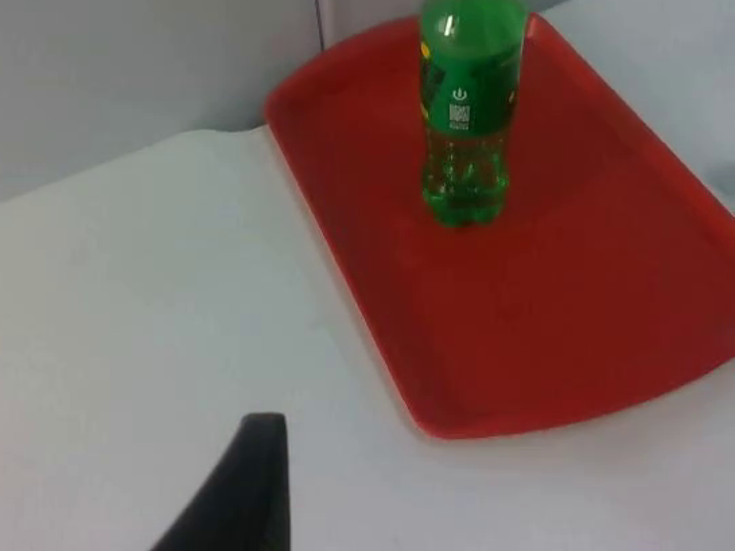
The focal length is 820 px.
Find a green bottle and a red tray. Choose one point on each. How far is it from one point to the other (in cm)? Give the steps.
Green bottle: at (473, 15), depth ≈ 45.9 cm
Red tray: at (560, 314), depth ≈ 53.9 cm
Difference in the image plane ≈ 18.7 cm
Depth difference = 53.9 - 45.9 = 8.0 cm
Total distance = √(difference in the image plane² + depth difference²) = √(18.7² + 8.0²) = 20.3 cm
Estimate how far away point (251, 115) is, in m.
0.710
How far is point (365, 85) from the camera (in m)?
0.701
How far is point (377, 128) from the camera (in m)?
0.671
